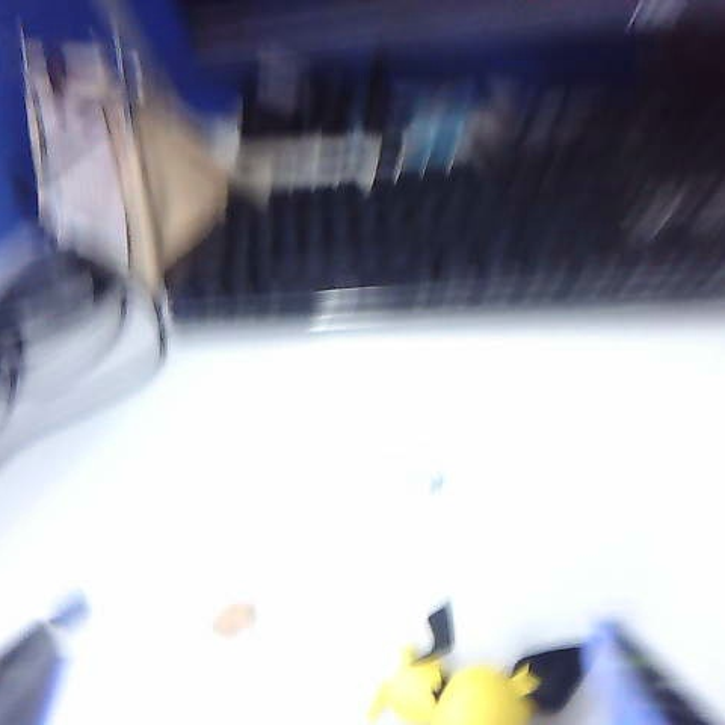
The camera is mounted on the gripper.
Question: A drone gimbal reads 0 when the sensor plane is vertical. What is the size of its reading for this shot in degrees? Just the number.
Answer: 40

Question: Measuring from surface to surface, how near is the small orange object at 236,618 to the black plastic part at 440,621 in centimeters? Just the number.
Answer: 8

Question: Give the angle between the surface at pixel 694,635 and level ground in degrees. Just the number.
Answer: 0

